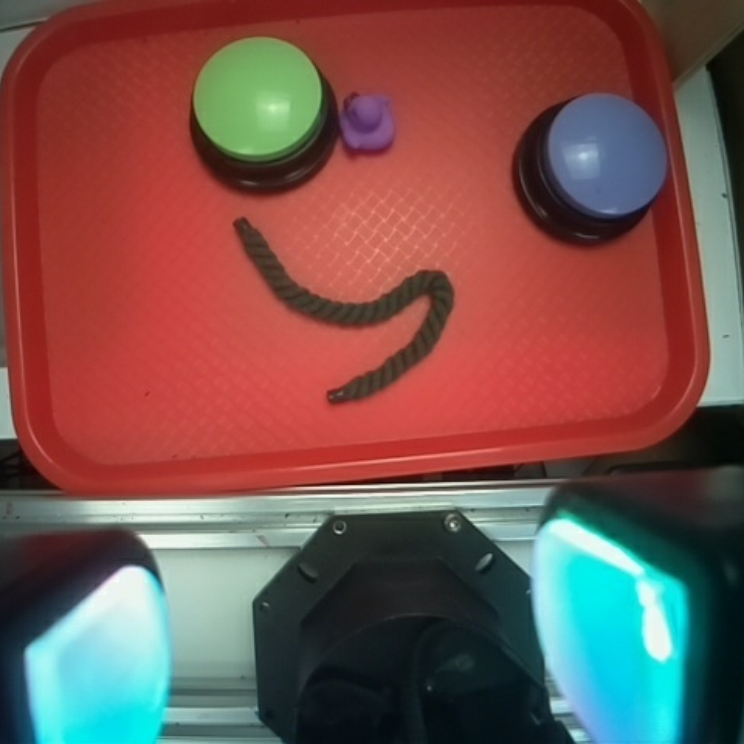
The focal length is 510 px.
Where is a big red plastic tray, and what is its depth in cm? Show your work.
Location: (99, 388)
Endpoints: (2, 254), (692, 222)
Apparent span = √((692 - 2)² + (254 - 222)²) = 691 px
Real span ≈ 40.9 cm
Depth = focal length × real span / apparent span = 510 × 40.9 / 691 = 30.2 cm
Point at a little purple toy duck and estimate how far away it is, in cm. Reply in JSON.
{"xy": [369, 121], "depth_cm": 28.0}
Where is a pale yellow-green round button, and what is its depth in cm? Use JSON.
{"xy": [259, 103], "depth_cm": 26.6}
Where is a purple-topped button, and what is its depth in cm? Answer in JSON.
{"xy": [600, 154], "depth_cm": 27.2}
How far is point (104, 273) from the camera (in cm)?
29.5
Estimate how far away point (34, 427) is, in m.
0.28
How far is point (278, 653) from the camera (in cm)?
25.0
